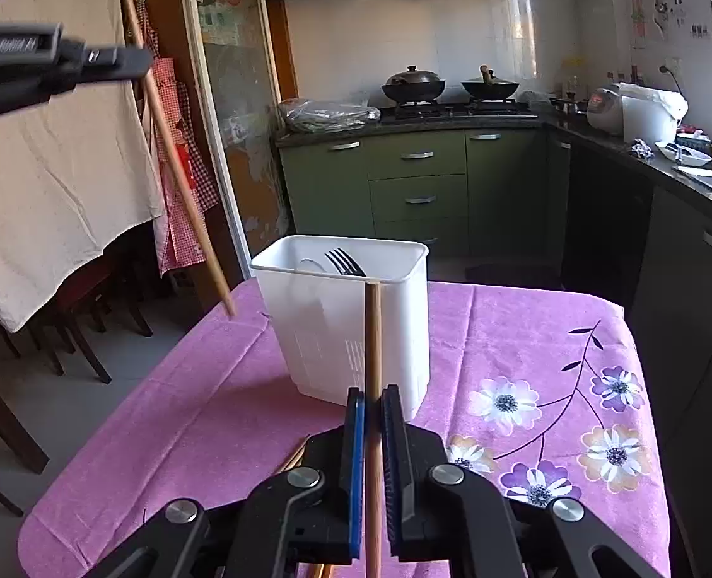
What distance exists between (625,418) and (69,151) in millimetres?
1373

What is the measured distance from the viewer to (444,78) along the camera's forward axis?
6.429 feet

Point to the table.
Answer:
[193, 397]

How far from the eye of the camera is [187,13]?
0.951m

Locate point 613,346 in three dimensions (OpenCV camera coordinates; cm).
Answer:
(30.2, 6.5, 38.0)

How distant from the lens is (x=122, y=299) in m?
2.244

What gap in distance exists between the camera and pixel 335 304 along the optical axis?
0.993 ft

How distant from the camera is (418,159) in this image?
1735mm

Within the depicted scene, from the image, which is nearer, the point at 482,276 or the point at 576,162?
the point at 576,162

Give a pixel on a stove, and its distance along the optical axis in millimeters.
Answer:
(452, 107), 1792 millimeters

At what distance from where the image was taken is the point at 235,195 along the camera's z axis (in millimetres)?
1386

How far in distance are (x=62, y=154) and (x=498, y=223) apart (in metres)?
1.865

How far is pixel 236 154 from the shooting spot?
139.8 centimetres

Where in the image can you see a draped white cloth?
(48,145)

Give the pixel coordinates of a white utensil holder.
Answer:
(389, 321)

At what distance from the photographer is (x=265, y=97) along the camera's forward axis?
1689 mm

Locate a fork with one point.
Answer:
(345, 265)

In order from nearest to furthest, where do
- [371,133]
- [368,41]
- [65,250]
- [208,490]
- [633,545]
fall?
[633,545]
[208,490]
[65,250]
[371,133]
[368,41]

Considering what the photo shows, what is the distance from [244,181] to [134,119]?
0.518 metres

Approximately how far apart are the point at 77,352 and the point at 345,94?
2.196 meters

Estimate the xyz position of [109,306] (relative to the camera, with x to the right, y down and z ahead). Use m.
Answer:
(-1.676, 0.100, 2.259)

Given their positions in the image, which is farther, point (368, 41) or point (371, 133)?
point (368, 41)
